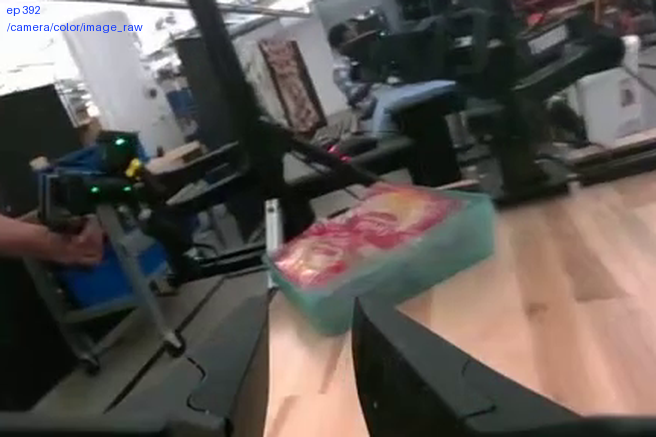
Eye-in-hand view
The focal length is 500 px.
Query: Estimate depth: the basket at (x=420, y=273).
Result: 56.5 centimetres.
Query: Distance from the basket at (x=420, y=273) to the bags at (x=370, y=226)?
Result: 9.1 centimetres.
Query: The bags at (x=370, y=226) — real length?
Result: 25.7 centimetres.
